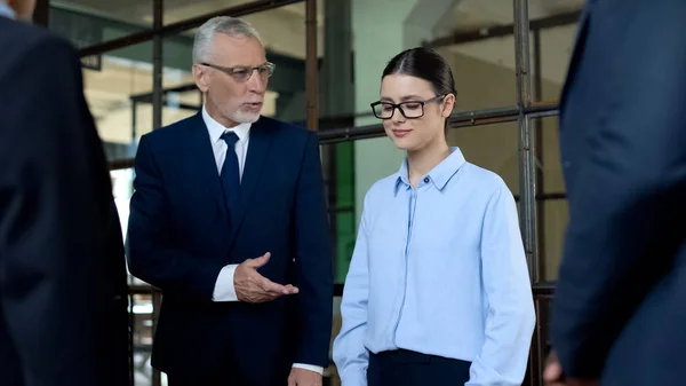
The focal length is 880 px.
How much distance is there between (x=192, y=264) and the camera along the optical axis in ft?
7.38

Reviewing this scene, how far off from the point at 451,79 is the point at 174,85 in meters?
2.23

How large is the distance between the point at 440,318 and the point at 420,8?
62.7 inches

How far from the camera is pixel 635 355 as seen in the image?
1.09 meters

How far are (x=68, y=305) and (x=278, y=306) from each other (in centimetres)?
124

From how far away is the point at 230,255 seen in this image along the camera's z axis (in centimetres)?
233

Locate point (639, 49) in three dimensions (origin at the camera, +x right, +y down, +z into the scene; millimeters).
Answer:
(362, -175, 1073)

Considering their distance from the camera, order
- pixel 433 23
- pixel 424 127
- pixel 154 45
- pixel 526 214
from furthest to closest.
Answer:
1. pixel 154 45
2. pixel 433 23
3. pixel 526 214
4. pixel 424 127

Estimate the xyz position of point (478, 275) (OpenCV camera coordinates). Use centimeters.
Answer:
(33, 20, 211)

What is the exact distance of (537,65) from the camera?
130 inches

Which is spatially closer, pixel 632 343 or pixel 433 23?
pixel 632 343

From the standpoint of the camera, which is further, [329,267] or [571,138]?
[329,267]

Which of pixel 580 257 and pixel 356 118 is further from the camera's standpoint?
pixel 356 118

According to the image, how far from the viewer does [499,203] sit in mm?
2105

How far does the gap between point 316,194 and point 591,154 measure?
1360 millimetres

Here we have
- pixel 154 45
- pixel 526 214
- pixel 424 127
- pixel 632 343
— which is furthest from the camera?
pixel 154 45

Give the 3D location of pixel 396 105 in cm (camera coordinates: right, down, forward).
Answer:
(14, -22, 224)

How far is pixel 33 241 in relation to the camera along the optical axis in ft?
3.77

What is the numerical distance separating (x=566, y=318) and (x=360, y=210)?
2648 millimetres

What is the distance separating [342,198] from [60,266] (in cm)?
356

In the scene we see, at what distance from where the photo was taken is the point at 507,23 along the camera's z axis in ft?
9.40

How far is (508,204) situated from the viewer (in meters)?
2.11

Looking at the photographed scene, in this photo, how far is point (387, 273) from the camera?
7.18 ft
